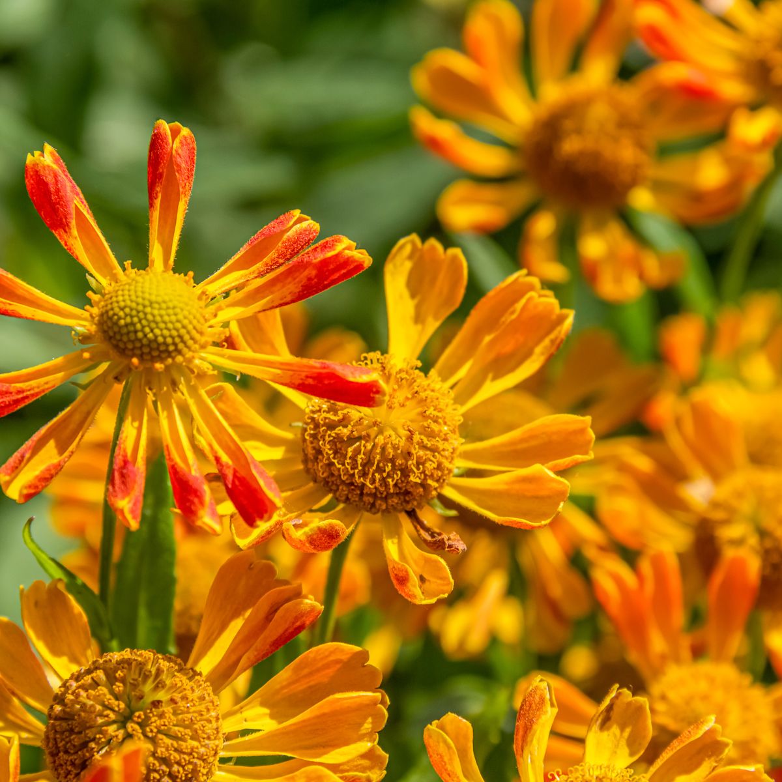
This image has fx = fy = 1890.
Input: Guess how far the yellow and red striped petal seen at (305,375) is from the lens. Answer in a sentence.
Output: It's 20.0 cm away.
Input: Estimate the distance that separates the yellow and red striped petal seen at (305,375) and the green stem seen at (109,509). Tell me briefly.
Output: Close to 2.6 cm.
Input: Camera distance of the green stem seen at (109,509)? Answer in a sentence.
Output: It's about 20.3 cm away.
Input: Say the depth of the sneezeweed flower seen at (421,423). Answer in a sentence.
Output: The sneezeweed flower seen at (421,423) sits about 22.1 cm away.
